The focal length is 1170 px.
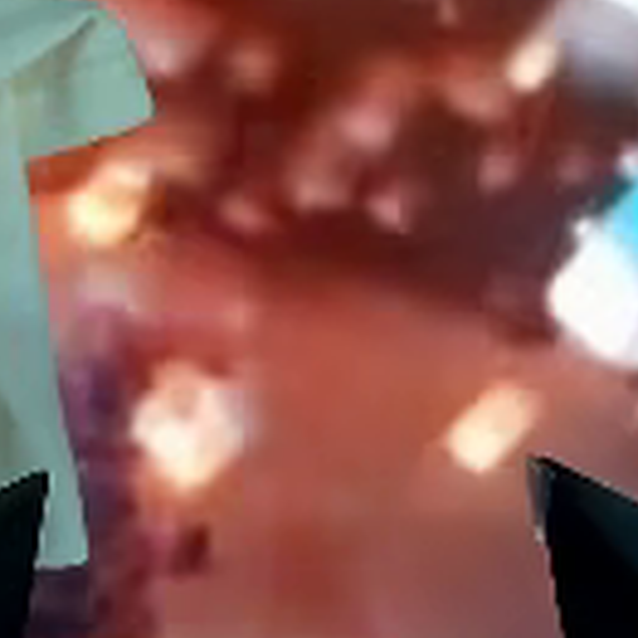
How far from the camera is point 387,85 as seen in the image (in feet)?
1.01

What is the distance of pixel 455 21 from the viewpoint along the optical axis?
0.30 metres

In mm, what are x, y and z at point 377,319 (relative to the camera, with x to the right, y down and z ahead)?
(16, 0, 320)

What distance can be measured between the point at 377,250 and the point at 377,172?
0.068 feet

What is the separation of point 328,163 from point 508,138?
48 millimetres

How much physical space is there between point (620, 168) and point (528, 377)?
61 millimetres

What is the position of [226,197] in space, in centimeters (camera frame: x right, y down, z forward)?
(-2.5, -3.3, 31.2)

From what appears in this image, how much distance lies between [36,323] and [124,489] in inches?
2.18

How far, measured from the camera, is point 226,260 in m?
0.32

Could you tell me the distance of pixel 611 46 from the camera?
0.31 meters

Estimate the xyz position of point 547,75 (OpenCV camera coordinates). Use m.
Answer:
(0.059, -0.063, 0.307)

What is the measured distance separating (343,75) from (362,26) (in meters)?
0.01

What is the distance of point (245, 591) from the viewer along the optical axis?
0.34m

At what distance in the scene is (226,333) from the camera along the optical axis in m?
0.32

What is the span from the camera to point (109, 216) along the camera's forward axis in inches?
12.31

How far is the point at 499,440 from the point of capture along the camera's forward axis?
0.33 metres

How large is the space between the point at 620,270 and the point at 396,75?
0.262 feet

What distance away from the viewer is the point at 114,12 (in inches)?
11.89
